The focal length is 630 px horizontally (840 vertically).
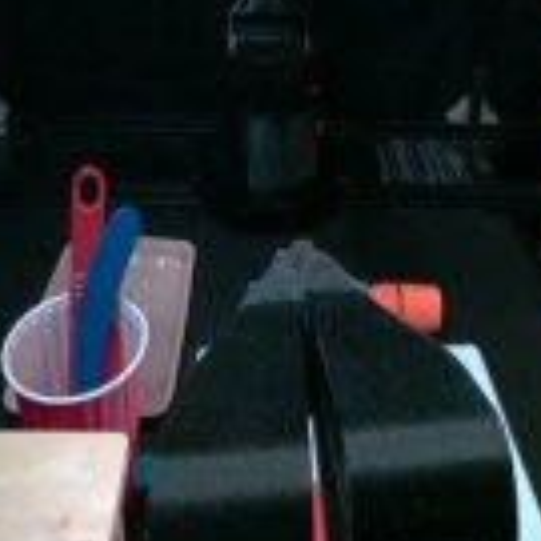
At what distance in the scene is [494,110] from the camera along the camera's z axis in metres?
0.840

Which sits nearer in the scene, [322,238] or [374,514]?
[374,514]

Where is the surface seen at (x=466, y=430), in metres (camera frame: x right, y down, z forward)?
(0.024, 0.014, 0.077)

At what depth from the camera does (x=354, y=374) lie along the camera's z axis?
91 mm

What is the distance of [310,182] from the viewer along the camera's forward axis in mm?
702

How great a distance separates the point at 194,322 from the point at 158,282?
0.055 metres

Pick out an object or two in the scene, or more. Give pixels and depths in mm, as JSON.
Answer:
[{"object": "red cup", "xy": [62, 414], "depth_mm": 377}]

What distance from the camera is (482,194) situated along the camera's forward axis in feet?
2.327

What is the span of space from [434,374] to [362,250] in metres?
0.573

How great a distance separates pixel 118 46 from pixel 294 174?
303 mm

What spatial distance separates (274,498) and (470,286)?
1.907 ft

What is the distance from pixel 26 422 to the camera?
0.386 m

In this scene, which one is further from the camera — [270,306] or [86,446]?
[86,446]

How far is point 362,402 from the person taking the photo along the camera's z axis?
0.085 meters

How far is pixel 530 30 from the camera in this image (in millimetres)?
791

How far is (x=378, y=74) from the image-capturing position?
32.53 inches

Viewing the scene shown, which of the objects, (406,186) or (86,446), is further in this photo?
(406,186)

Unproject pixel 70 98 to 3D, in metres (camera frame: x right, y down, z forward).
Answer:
(-0.273, -0.177, 0.847)
